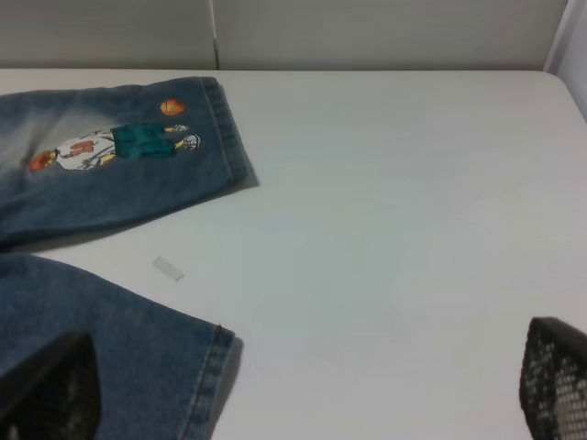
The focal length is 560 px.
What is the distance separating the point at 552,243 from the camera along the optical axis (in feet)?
1.596

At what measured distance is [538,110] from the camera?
621 millimetres

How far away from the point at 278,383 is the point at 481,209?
25.2cm

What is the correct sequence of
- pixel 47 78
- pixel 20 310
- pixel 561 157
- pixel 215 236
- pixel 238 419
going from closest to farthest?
pixel 238 419
pixel 20 310
pixel 215 236
pixel 561 157
pixel 47 78

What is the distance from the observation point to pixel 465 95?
0.638 metres

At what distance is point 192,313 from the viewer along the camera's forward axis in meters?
0.432

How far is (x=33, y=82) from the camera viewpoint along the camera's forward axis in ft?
2.137

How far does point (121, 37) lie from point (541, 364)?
0.653m

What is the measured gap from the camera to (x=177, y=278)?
17.95 inches

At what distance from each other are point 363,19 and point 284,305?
0.370 meters

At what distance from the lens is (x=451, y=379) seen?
15.58 inches

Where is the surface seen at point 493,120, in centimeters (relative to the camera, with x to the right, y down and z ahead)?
(21.2, -10.7, 60.7)

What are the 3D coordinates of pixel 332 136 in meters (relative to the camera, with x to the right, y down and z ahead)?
(0.037, -0.088, 0.586)

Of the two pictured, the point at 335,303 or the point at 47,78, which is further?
the point at 47,78

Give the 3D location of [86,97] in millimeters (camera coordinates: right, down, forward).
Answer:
(-229, -133, 611)

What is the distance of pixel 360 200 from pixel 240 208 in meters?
0.112

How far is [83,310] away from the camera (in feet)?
1.400

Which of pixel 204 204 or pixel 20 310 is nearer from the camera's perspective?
pixel 20 310

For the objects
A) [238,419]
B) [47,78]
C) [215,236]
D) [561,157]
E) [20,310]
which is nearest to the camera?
[238,419]

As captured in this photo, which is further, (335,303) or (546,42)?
(546,42)

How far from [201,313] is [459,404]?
0.649ft

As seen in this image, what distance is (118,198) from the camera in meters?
0.506

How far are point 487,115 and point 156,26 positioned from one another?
387 mm
